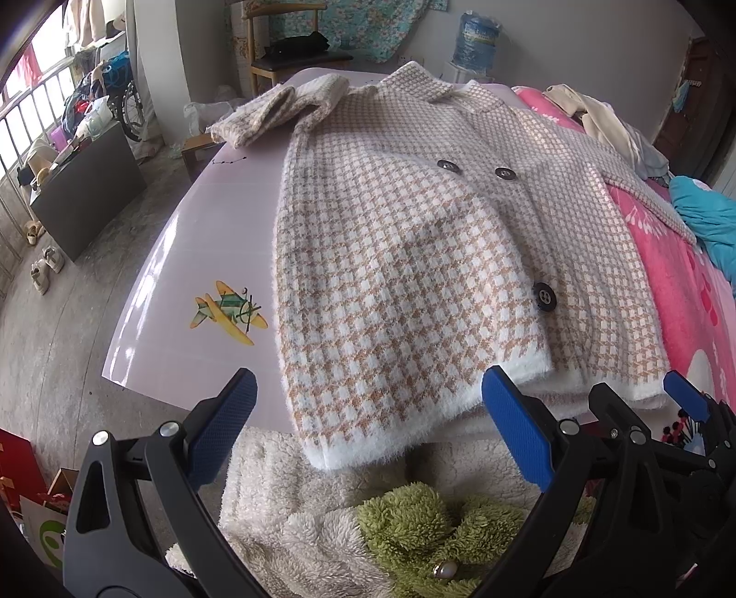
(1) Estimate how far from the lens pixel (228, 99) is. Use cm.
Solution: around 124.7 cm
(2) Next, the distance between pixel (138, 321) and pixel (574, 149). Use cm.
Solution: around 63.8 cm
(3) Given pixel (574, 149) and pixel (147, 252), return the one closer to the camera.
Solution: pixel (574, 149)
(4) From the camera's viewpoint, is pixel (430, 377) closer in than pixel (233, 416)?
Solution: nope
